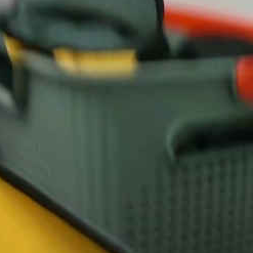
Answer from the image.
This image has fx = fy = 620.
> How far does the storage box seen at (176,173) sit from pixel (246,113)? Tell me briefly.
The Euclidean distance from pixel (246,113) to the storage box seen at (176,173) measures 65 mm.
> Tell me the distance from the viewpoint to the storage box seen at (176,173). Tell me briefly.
The depth of the storage box seen at (176,173) is 428 mm.
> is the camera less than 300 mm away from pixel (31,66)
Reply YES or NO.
NO
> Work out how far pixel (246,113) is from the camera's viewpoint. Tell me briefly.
Along the camera's viewing axis, pixel (246,113) is 431 mm out.
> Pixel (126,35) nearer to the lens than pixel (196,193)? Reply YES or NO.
NO
